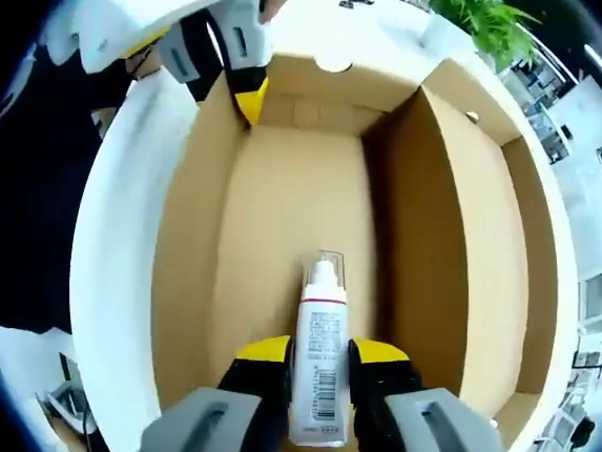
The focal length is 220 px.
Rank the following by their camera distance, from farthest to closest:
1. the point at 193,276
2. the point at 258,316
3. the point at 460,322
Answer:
the point at 258,316 > the point at 193,276 > the point at 460,322

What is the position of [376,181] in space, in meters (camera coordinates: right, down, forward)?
(0.078, -0.047, 0.217)

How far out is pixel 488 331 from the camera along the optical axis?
0.290 feet

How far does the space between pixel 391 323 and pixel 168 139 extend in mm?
297

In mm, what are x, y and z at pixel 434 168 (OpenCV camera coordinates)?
(97, -44, 138)

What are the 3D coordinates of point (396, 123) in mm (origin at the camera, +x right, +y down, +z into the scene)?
(94, -104, 190)

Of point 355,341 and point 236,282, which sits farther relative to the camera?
point 236,282

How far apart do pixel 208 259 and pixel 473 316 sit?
181 millimetres

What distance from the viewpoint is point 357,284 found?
183 mm

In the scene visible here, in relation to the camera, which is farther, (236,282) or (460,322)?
(236,282)

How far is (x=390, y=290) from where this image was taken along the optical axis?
18.4 centimetres

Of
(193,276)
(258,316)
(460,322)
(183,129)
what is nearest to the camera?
(460,322)

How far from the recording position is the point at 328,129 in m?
0.224

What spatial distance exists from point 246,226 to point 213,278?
0.170ft

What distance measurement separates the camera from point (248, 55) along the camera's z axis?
0.114 m

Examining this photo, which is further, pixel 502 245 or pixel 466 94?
pixel 466 94

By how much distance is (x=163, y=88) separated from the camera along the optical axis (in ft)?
0.760

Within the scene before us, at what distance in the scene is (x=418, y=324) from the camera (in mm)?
135

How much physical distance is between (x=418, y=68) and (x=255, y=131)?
0.172 metres

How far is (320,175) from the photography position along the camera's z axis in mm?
211

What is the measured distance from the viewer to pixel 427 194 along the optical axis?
14.6 centimetres

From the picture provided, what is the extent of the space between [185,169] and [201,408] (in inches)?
4.30

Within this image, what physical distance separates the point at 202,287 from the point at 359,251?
0.439 feet
